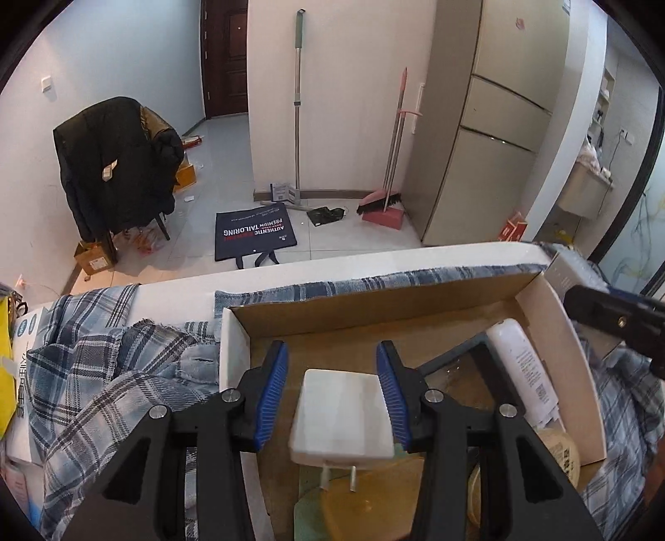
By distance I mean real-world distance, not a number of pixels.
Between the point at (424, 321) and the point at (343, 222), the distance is 130.6 cm.
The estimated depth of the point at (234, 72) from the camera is 250.8 cm.
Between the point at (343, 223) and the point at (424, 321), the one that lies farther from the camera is the point at (343, 223).
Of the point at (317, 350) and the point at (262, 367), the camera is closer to the point at (262, 367).
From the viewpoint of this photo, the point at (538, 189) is 110.1 cm away.
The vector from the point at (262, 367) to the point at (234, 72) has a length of 406.8 cm.
